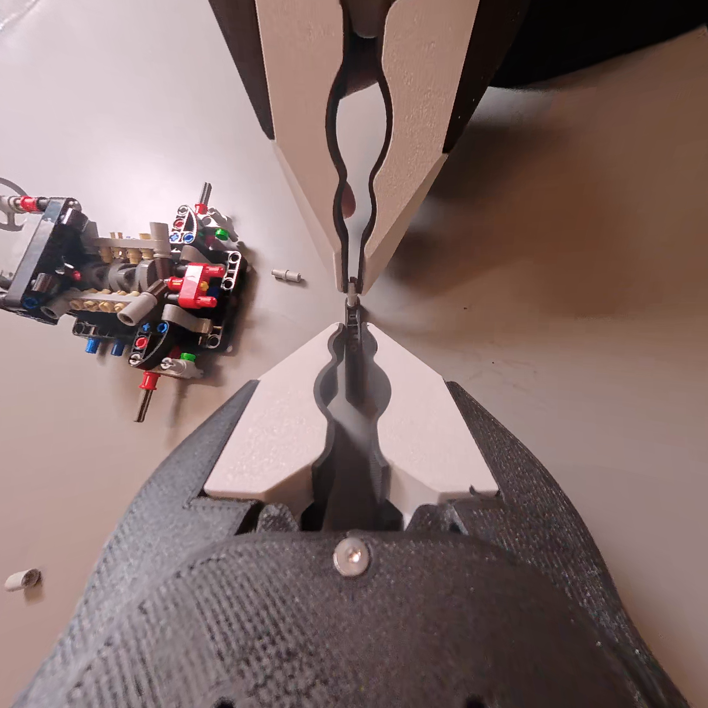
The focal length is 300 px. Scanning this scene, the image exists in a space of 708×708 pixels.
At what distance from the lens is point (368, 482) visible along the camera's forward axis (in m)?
0.137

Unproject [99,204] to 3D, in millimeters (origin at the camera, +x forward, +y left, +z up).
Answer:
(194, 166, 97)

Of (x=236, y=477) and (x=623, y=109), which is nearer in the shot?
(x=236, y=477)

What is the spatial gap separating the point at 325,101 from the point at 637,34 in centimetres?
23.1

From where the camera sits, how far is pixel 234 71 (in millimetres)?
216

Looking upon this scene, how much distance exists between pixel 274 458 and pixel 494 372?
115mm

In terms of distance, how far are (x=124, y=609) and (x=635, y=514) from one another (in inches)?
6.86

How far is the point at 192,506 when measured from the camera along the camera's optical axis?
6.1 centimetres

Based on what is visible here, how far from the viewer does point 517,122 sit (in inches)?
7.16

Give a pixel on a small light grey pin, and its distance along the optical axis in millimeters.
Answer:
(351, 292), 143 millimeters

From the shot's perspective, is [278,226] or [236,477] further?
[278,226]

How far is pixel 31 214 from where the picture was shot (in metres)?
0.133

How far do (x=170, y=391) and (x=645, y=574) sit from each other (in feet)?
0.745

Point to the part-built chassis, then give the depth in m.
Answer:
(126,291), 0.143 m

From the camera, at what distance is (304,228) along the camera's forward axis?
176 mm

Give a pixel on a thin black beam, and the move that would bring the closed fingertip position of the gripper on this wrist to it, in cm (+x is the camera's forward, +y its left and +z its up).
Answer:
(351,346), offset (-0.3, 0.1, -1.1)

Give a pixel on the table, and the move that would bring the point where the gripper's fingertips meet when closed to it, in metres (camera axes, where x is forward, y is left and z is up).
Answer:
(574,383), offset (-0.013, -0.104, -0.028)

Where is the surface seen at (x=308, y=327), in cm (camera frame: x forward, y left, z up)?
(15.9, 2.4, 1.4)

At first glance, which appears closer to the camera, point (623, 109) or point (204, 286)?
point (204, 286)

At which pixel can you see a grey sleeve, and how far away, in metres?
[23,578], 0.133 metres

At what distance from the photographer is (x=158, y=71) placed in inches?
8.76

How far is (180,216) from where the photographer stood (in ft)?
0.502
